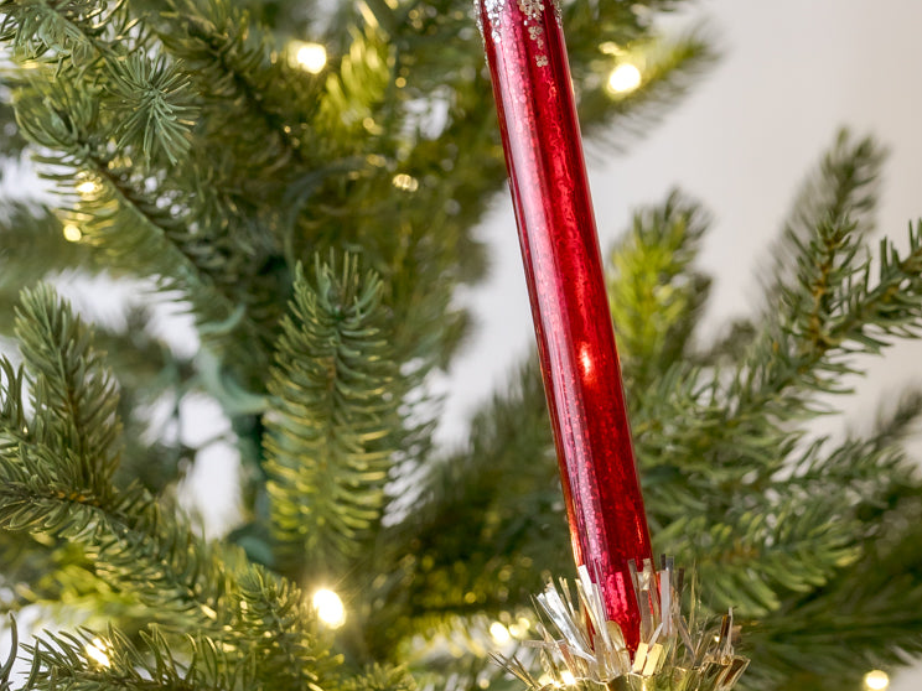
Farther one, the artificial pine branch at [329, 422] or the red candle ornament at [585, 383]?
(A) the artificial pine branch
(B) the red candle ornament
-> A
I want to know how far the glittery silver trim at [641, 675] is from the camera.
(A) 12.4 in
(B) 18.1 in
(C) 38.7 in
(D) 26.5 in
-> A
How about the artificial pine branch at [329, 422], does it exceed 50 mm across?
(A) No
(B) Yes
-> A
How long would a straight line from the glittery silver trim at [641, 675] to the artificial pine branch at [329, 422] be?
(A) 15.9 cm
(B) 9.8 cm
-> B
